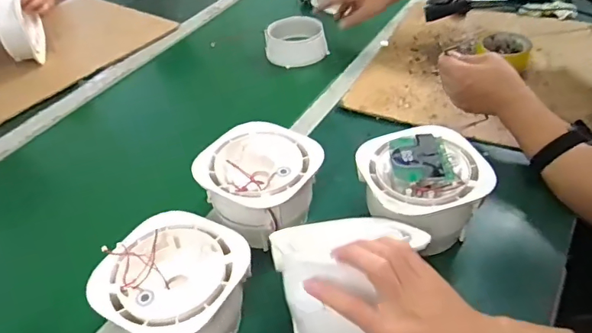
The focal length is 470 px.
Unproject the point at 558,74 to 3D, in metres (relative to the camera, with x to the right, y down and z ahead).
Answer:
(0.465, -0.162, 0.841)

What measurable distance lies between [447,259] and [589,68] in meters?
0.623

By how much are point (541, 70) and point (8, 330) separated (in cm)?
109.4

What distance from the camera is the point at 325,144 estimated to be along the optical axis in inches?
29.82

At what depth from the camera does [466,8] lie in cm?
104.6

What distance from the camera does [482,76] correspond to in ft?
2.128

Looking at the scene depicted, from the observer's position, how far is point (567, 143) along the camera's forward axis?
614mm

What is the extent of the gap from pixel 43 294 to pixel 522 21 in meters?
1.111

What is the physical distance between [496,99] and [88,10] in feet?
3.215

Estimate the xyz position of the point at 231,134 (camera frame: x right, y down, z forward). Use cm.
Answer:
(-8.6, -4.2, 62.8)

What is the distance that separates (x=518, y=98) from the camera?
2.084 feet

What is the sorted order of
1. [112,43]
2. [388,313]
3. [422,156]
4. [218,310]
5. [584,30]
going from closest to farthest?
[388,313] < [218,310] < [422,156] < [584,30] < [112,43]

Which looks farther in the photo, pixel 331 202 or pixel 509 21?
pixel 509 21

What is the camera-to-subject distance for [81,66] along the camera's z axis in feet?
3.361

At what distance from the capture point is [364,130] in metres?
0.761

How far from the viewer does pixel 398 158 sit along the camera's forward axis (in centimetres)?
55.2

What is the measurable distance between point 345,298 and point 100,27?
0.993m

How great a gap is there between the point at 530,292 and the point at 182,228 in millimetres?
398

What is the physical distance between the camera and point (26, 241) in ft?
3.148

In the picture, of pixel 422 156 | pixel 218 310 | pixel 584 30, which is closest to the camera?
pixel 218 310

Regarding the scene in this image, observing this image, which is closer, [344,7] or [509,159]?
[509,159]

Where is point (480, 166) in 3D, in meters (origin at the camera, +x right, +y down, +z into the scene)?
(0.210, 0.000, 0.538)

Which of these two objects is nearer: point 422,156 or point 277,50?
point 422,156
